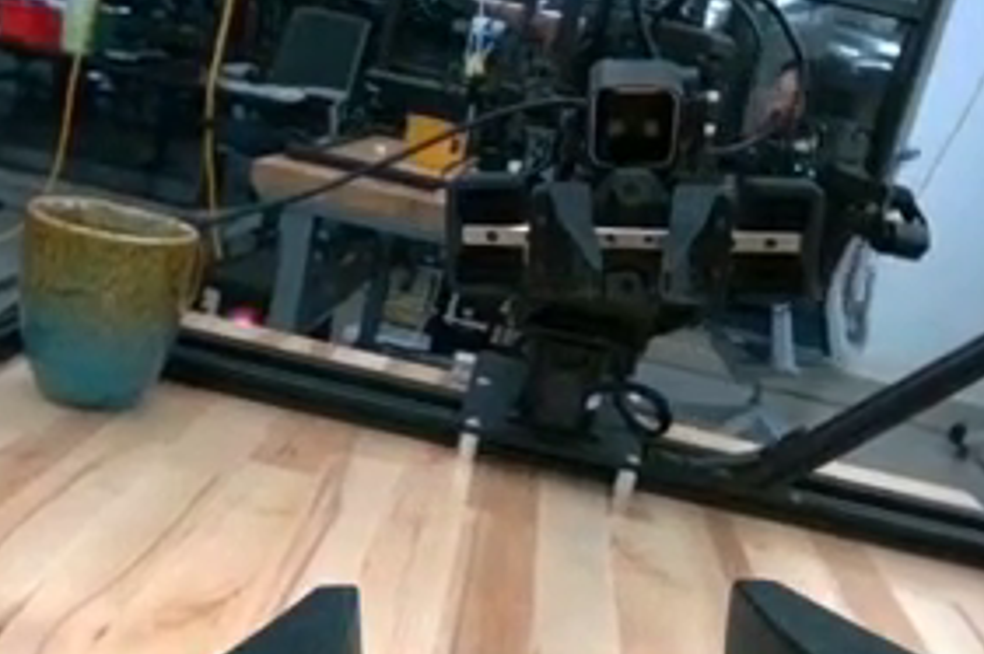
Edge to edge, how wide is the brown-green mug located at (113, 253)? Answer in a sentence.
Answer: The real width of the brown-green mug located at (113, 253) is roughly 0.099 meters.
